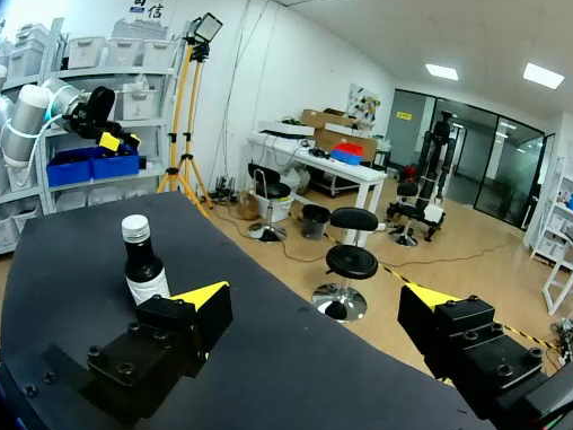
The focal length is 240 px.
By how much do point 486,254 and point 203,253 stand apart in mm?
2986

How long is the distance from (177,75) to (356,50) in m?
3.010

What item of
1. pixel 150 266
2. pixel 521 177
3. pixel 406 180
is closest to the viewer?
pixel 150 266

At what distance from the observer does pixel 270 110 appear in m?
2.643

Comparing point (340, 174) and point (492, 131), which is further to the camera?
point (492, 131)

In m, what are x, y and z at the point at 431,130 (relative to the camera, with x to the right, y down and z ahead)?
(2.855, -1.715, 3.898)

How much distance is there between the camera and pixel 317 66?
9.072 ft

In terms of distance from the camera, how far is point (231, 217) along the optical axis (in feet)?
7.589

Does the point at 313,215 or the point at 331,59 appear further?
the point at 331,59

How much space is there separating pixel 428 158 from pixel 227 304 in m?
2.838

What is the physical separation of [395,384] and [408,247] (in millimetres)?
2164

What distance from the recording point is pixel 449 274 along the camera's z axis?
1.718m

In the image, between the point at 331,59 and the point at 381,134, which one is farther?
the point at 381,134

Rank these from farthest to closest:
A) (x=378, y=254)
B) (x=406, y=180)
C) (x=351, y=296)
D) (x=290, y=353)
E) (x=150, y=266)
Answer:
(x=406, y=180) > (x=378, y=254) > (x=351, y=296) > (x=290, y=353) > (x=150, y=266)

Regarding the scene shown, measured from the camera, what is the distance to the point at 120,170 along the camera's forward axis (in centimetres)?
135.8

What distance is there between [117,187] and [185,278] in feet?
5.821

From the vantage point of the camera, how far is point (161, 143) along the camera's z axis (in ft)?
5.867

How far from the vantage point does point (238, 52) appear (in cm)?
204.2

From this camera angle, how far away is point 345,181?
3201 mm

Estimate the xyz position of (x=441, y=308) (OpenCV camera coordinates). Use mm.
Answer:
(54, 34, 67)

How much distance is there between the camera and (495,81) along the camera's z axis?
2047 mm

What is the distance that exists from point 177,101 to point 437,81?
438.8 cm

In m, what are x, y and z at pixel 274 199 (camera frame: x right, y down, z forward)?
(-0.096, -0.126, 1.904)
